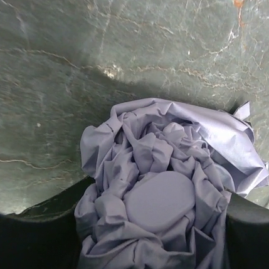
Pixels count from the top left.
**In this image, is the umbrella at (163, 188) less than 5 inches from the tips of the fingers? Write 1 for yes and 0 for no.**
1

